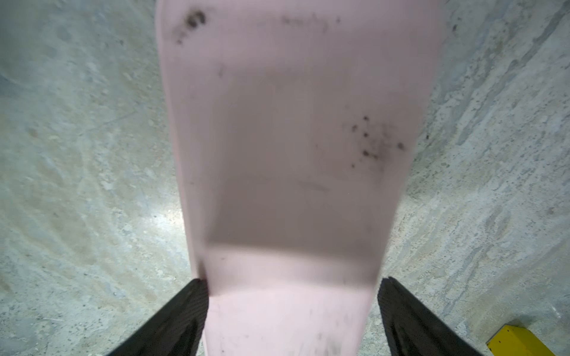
Input: Depth to point 386,259, please.
Output: Around 138 millimetres.
Input: Depth to point 186,172, please.
Output: Around 105 millimetres.
Input: what depth is point 171,270 at
Output: Around 131 millimetres.
Input: distance point 77,249 and point 386,259
Output: Around 194 millimetres.
Input: Could you check if point 434,272 is closer to the camera than 200 millimetres? Return a boolean.
Output: True
Input: How far off is point 455,254 from point 171,270?
Output: Around 196 millimetres.
